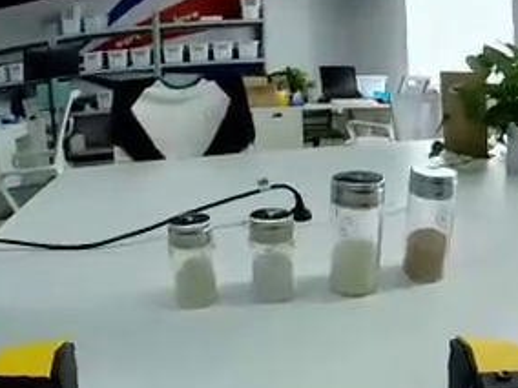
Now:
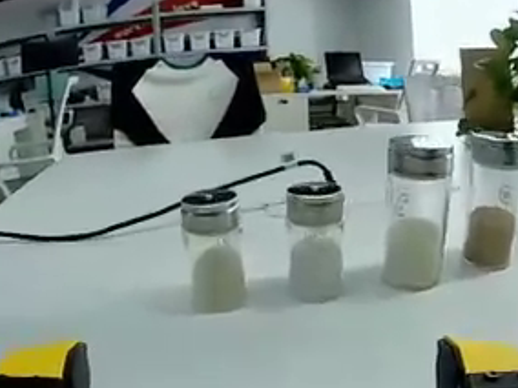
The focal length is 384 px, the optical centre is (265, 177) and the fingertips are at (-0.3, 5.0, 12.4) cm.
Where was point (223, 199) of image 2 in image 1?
[200, 221]
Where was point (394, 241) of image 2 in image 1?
[338, 257]
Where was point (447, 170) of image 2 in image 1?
[379, 201]
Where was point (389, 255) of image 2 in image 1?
[333, 268]
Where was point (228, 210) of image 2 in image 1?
[204, 230]
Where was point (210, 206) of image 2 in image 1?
[190, 226]
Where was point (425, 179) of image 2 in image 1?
[361, 209]
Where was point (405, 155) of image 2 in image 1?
[343, 190]
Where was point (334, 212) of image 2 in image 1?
[284, 234]
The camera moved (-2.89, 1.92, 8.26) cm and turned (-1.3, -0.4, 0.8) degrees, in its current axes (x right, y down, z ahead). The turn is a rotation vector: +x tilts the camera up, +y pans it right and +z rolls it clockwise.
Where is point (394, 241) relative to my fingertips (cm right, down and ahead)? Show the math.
Same point in image 1: (338, 257)
Lens distortion: too large to triangulate
Estimated depth ≈ 29.9 cm
Right of the camera ≈ 10.6 cm
Down from the camera ≈ 5.3 cm
From the fingertips = (right, down, depth) − fingertips = (10.6, 5.3, 29.9) − (-0.3, 5.0, 12.4) = (10.9, 0.3, 17.5) cm
Between the fingers? no
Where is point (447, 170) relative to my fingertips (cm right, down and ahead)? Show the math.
Same point in image 1: (379, 201)
Lens distortion: too large to triangulate
Estimated depth ≈ 27.5 cm
Right of the camera ≈ 14.1 cm
Down from the camera ≈ -0.5 cm
From the fingertips = (right, down, depth) − fingertips = (14.1, -0.5, 27.5) − (-0.3, 5.0, 12.4) = (14.4, -5.5, 15.1) cm
Between the fingers? no
